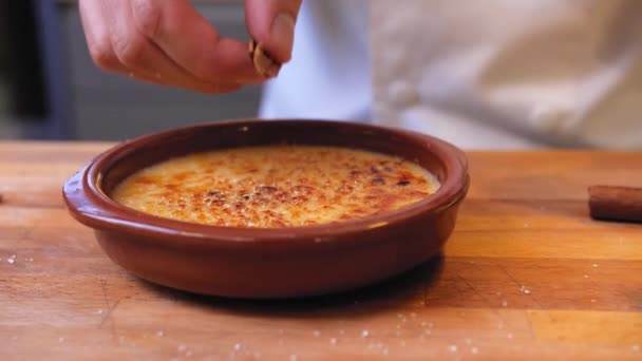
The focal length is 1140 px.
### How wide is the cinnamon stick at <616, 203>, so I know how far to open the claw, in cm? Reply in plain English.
The span of the cinnamon stick at <616, 203> from edge to edge is 1.4 centimetres.

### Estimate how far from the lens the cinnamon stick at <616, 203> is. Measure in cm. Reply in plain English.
Relative to the camera, the cinnamon stick at <616, 203> sits at a depth of 47.8 centimetres.

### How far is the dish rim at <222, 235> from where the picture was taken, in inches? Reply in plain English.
The dish rim at <222, 235> has a depth from the camera of 15.4 inches.

